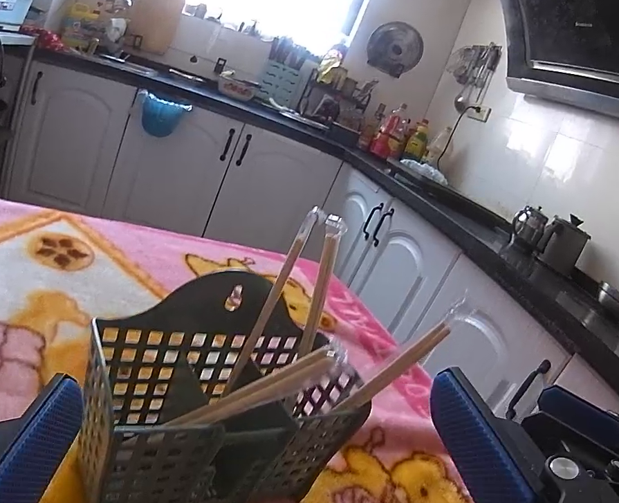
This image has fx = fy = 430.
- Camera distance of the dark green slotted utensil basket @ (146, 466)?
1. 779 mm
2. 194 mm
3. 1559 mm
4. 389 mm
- 2
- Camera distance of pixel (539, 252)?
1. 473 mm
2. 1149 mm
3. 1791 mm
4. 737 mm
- 2
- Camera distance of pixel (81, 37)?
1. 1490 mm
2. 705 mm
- 1
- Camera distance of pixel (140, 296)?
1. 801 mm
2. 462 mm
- 2
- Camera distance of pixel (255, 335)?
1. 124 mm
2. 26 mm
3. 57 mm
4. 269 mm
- 4
